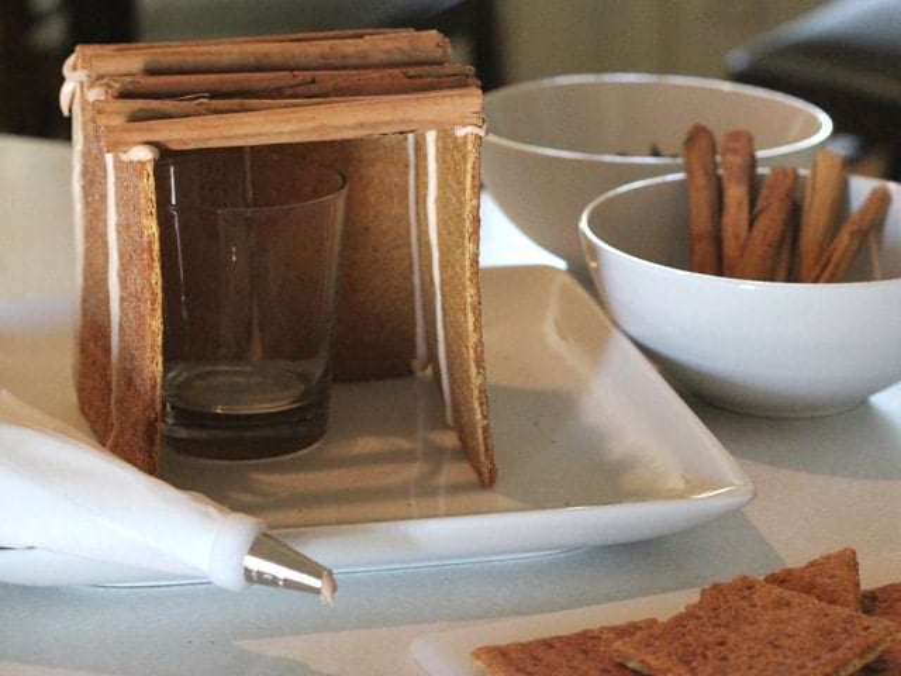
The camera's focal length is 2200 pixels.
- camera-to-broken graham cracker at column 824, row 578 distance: 0.503 metres
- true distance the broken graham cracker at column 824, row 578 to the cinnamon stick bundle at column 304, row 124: 0.164 metres
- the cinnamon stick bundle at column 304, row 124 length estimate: 0.091 metres
